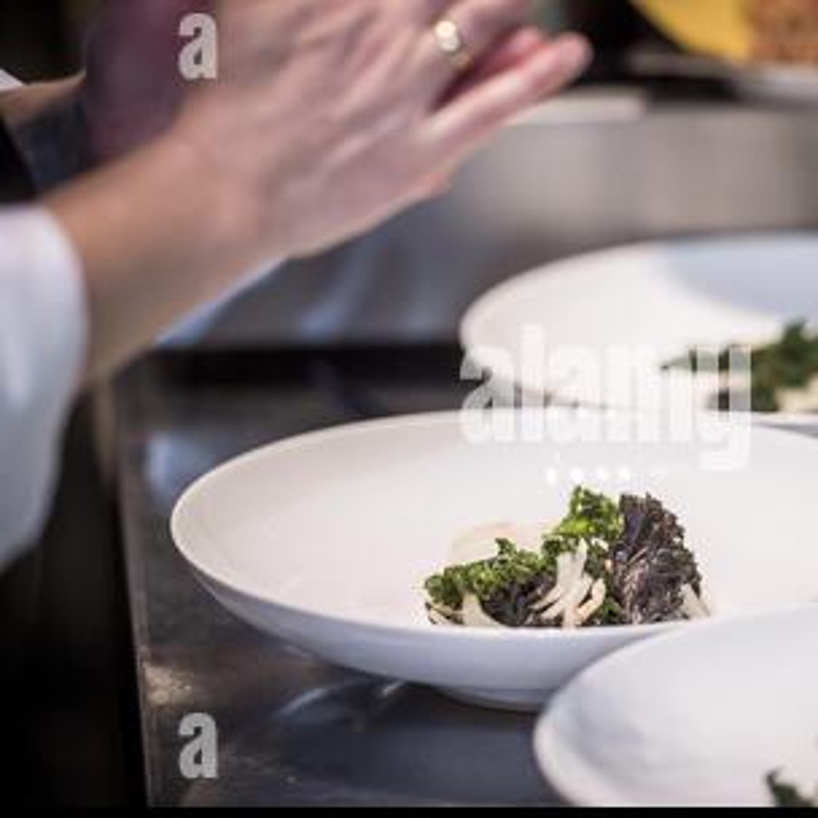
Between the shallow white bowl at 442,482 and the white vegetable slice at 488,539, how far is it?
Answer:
80 millimetres
